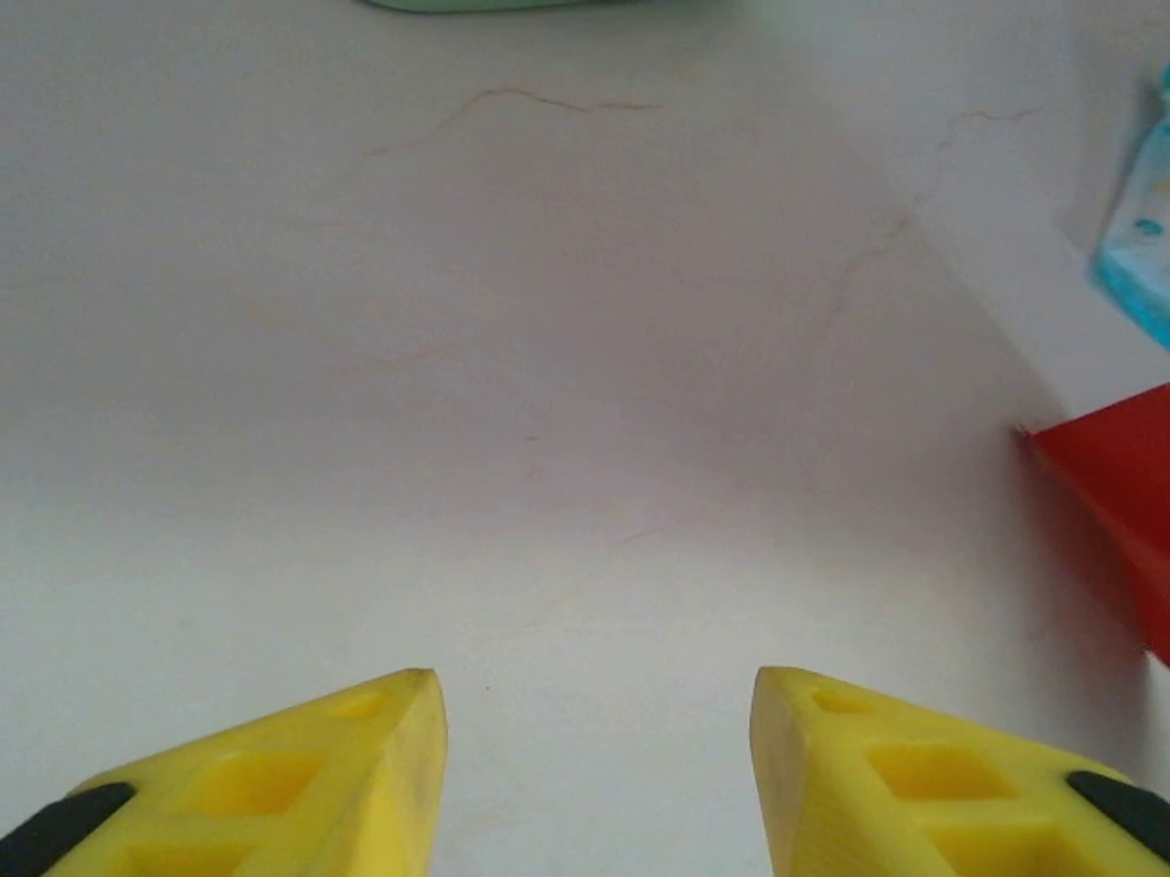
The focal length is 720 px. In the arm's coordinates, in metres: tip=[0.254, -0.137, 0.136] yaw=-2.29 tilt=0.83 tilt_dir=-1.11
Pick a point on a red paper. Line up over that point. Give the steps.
Red paper: pixel (1116, 494)
Where the gripper would land: (433, 681)
Error right in the picture ~ 0.253 m
Error up in the picture ~ 0.065 m
Picture right, in the arm's axes = (cos(yaw), sin(yaw)) = (cos(-2.29), sin(-2.29)) = (-0.659, -0.752)
Picture up, in the arm's axes = (-sin(yaw), cos(yaw)) = (0.752, -0.659)
Move = error right * picture right + error up * picture up = 0.253 * (-0.659, -0.752) + 0.065 * (0.752, -0.659) = (-0.118, -0.233) m
New position = tip + move = (0.254, -0.137) + (-0.118, -0.233) = (0.136, -0.370) m
Length of the move = sqrt((-0.118)**2 + (-0.233)**2) = 0.261 m
Lined up already (within 0.02 m)? 0.261 >= 0.02, so no
